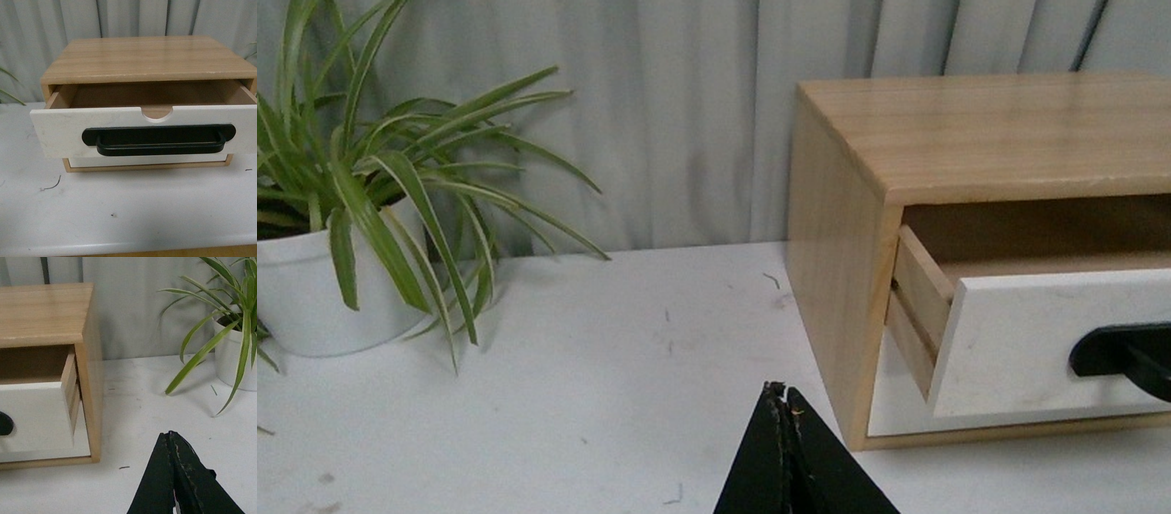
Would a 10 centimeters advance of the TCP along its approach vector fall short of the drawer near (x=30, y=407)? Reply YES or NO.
YES
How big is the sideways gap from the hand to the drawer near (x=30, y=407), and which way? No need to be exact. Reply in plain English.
About 10 centimeters to the left, I think.
